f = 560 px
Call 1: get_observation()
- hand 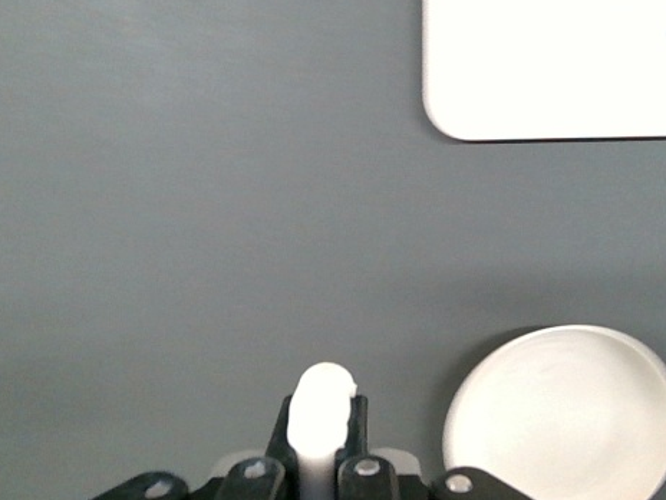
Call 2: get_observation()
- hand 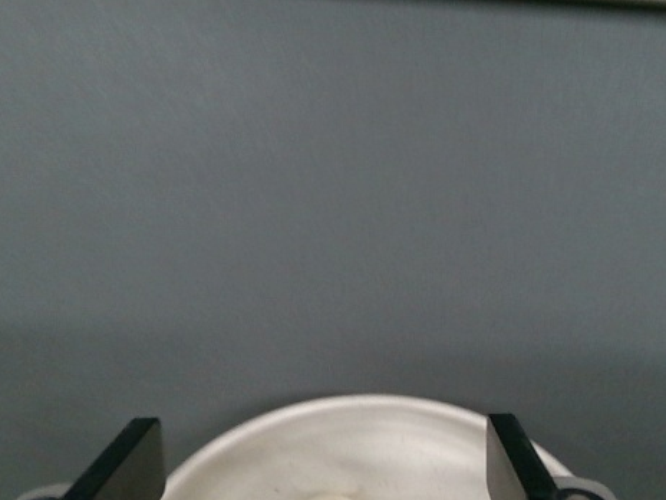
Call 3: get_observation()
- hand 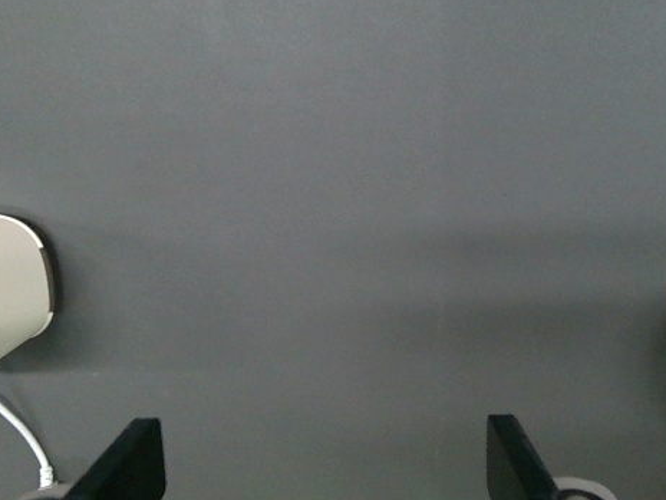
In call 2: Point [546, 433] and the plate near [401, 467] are 6.0 cm apart.
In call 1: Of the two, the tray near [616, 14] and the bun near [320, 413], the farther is the tray.
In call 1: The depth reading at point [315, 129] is 43.9 cm.
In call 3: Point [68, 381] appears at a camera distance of 63.0 cm.
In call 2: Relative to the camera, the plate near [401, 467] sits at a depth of 21.9 cm.
